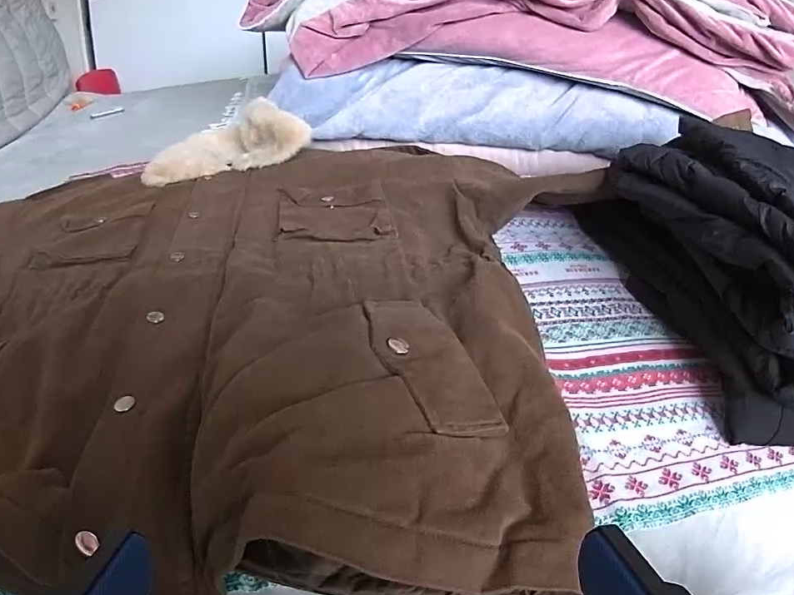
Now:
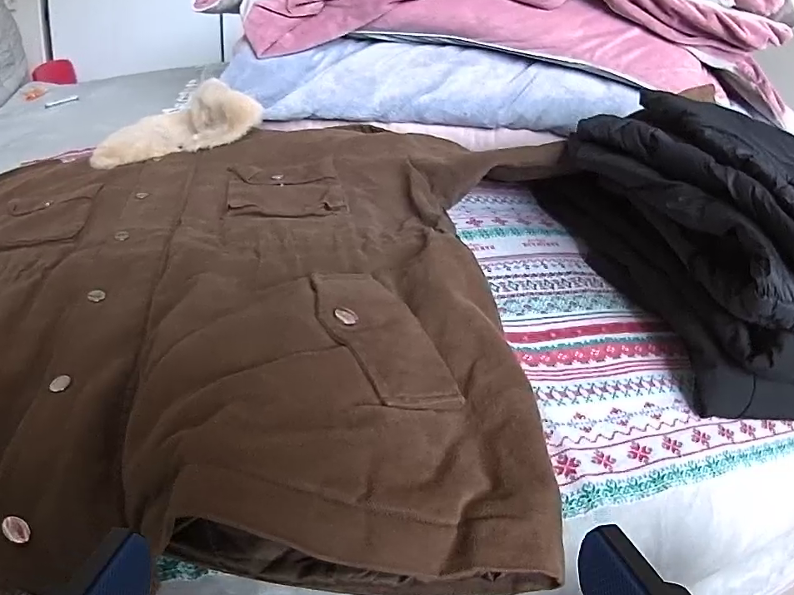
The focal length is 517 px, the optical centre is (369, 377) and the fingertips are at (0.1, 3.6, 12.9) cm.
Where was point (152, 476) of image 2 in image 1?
[222, 501]
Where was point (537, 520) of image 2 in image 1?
[571, 543]
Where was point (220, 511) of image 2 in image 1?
[286, 534]
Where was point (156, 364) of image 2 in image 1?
[220, 391]
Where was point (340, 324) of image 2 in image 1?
[393, 354]
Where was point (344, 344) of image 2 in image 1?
[397, 374]
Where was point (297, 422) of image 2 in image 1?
[354, 450]
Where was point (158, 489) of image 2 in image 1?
[228, 513]
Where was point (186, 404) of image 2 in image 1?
[251, 433]
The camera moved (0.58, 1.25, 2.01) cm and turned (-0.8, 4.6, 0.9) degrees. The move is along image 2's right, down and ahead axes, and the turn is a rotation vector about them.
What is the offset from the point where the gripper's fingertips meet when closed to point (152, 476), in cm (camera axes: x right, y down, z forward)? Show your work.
In image 1: (222, 501)
Lens distortion: too large to triangulate
Depth ≈ 21.2 cm
Right of the camera ≈ -9.6 cm
Down from the camera ≈ 4.4 cm
Offset = (right, down, depth) - fingertips = (-9.6, 4.4, 21.2) - (0.1, 3.6, 12.9) = (-9.7, 0.8, 8.3) cm
Between the fingers? no
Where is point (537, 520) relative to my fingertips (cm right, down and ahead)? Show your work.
In image 1: (571, 543)
Lens distortion: too large to triangulate
Depth ≈ 22.5 cm
Right of the camera ≈ 7.8 cm
Down from the camera ≈ 6.7 cm
Offset = (right, down, depth) - fingertips = (7.8, 6.7, 22.5) - (0.1, 3.6, 12.9) = (7.7, 3.1, 9.6) cm
Between the fingers? no
